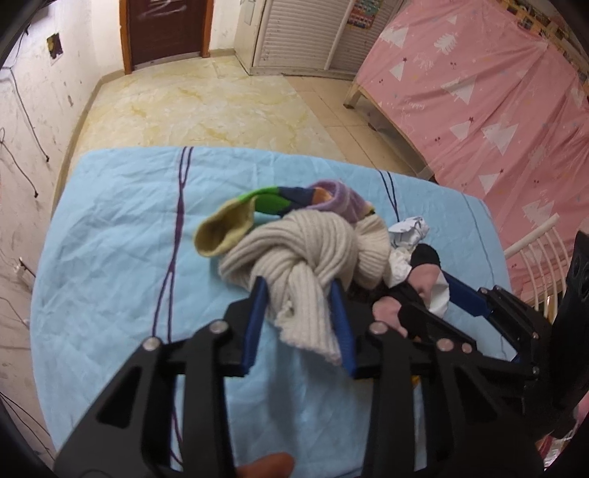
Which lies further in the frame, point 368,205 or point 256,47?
point 256,47

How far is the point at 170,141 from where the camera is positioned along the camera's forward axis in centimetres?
112.2

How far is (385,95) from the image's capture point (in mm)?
1327

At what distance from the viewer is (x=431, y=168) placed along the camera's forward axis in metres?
1.222

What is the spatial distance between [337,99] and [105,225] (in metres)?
2.074

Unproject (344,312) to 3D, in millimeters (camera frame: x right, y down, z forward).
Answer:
(20, 34, 92)

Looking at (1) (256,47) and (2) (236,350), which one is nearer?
(2) (236,350)

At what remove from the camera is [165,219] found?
15.5 centimetres

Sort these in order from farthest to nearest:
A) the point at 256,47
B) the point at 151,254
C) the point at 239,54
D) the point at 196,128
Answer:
1. the point at 239,54
2. the point at 256,47
3. the point at 196,128
4. the point at 151,254

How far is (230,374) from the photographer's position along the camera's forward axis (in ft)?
0.217

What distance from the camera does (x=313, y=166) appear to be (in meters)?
0.216

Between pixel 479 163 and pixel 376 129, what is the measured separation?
0.917m

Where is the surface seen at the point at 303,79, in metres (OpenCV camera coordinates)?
(0.052, -1.447, 1.795)

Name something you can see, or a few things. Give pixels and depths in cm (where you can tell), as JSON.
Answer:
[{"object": "pink-covered bed", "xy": [497, 103]}, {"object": "knotted beige ribbed sock", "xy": [295, 257], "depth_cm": 12.6}, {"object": "light blue bed sheet", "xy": [110, 228], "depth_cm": 13.6}]

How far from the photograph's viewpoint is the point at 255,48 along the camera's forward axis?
1393 millimetres

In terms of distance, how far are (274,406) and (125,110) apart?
1935mm

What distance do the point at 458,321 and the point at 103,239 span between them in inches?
13.47

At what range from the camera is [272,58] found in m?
1.552
